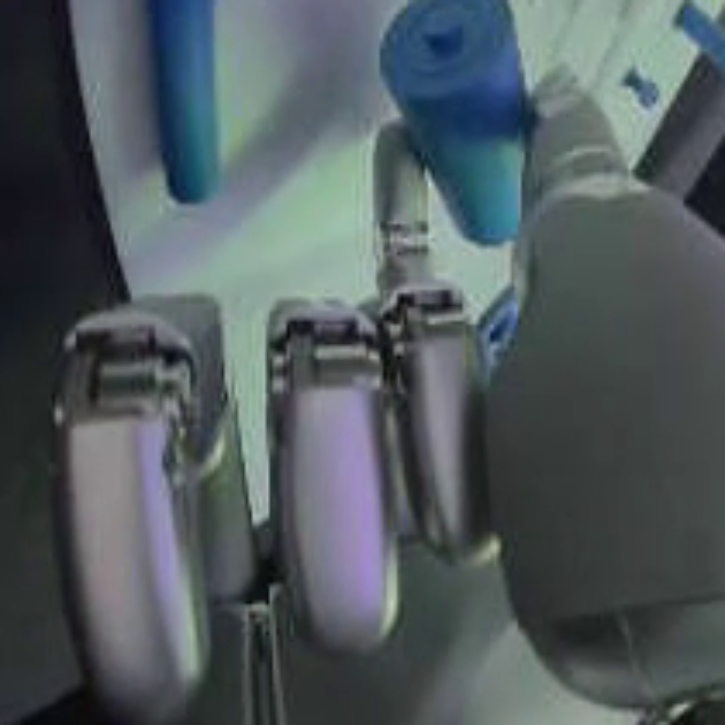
> Depth of the spot at pixel (233,271) from the viewer, in centimeters? A rough figure will do. Return JSON.
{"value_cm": 16}
> What's the z-distance of the spot at pixel (523,12) from the camera, in centimeters? A rough figure will do. Return JSON.
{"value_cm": 13}
> Which one's further back, the spot at pixel (374,1) or the spot at pixel (364,112)? Return JSON.
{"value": "spot at pixel (364,112)"}
> Less than 3 centimeters from the camera: is that where the spot at pixel (126,25) is? Return JSON.
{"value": false}
> What depth would a depth sensor at the camera report for the spot at pixel (319,177), in centimeters? A rough figure will do. Return JSON.
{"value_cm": 15}
